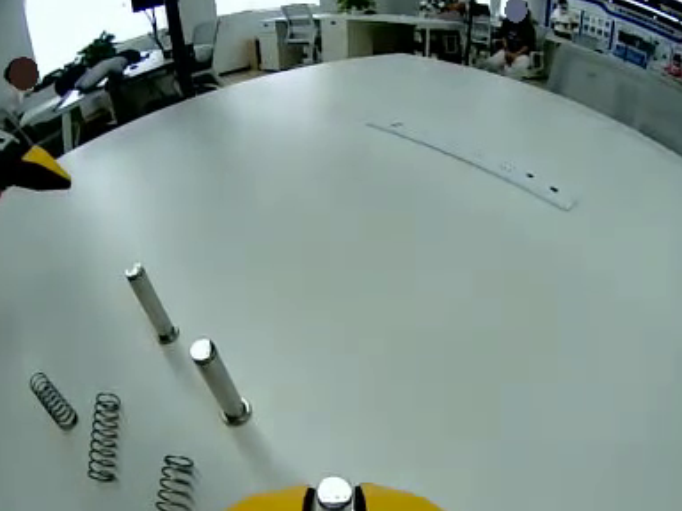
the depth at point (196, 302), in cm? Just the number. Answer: 25.0
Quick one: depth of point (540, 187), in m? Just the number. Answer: 0.374
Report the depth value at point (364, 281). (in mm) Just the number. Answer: 260
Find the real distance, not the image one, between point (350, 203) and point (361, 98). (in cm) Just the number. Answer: 36.3
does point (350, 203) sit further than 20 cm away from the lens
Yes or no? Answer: Yes.
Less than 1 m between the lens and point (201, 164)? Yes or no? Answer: Yes.
